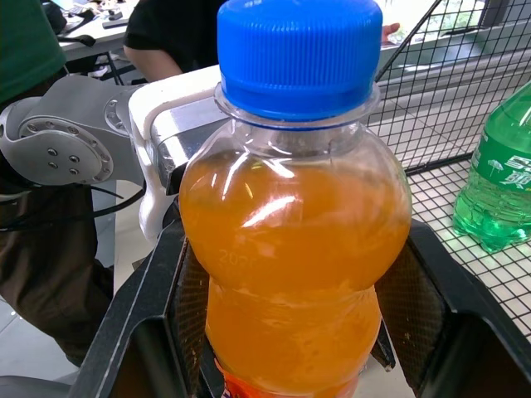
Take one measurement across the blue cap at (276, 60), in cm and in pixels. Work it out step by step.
True size ≈ 2.8 cm
Endpoints: (219, 60), (377, 60)
Size in the image = 377 - 219 = 158 px
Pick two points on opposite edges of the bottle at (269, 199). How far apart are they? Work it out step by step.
True size ≈ 4.9 cm
Endpoints: (179, 199), (410, 199)
Size in the image = 410 - 179 = 231 px
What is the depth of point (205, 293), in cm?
8.3
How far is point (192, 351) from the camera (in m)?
0.070
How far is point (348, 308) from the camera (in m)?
0.078
